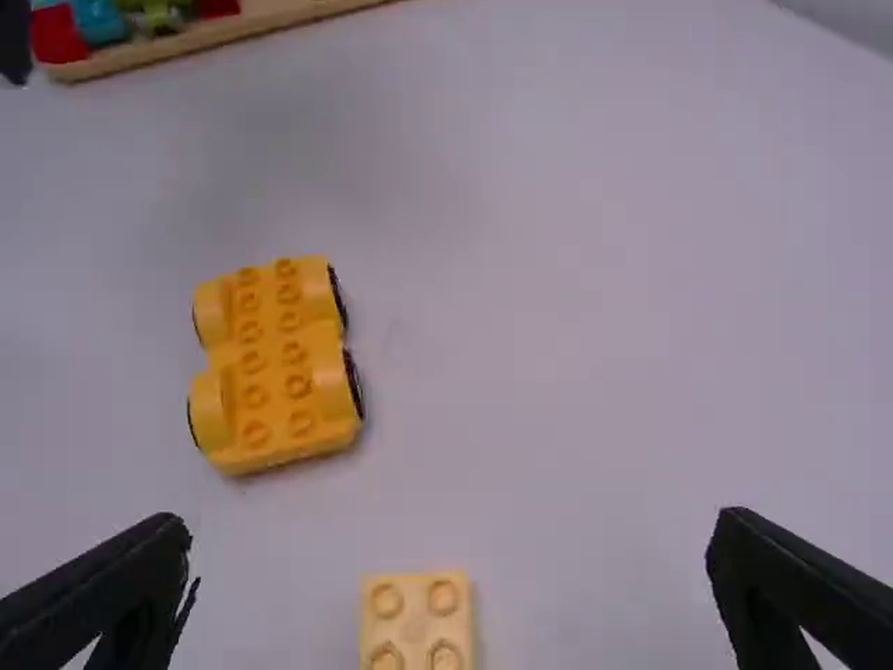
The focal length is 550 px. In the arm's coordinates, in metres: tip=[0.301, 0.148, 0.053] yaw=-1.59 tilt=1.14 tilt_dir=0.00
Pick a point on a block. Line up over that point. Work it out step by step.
Block: at (416, 623)
Going straight down, the gripper lands at: (465, 632)
Error right in the picture ≈ -0.013 m
Error up in the picture ≈ 0.002 m
Picture right, in the arm's axes = (cos(yaw), sin(yaw)) = (cos(-1.59), sin(-1.59)) = (-0.019, -1.000)
Picture up, in the arm's axes = (-sin(yaw), cos(yaw)) = (1.000, -0.019)
Move = error right × picture right + error up × picture up = -0.013 × (-0.019, -1.000) + 0.002 × (1.000, -0.019) = (0.002, 0.013) m
Goal = tip + move = (0.301, 0.148) + (0.002, 0.013) = (0.303, 0.161) m
Distance to move = √(0.002² + 0.013²) = 0.013 m
Lined up before the move (within 0.02 m)? 0.013 < 0.02, so yes
